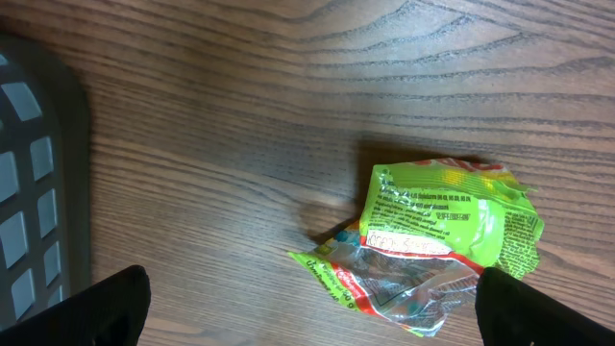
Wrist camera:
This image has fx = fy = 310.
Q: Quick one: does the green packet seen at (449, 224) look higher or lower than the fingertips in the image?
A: higher
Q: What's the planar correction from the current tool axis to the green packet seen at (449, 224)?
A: right 2.9 inches; down 0.9 inches
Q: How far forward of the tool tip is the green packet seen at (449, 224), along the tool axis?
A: 2.5 inches
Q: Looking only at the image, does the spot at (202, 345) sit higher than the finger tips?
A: no
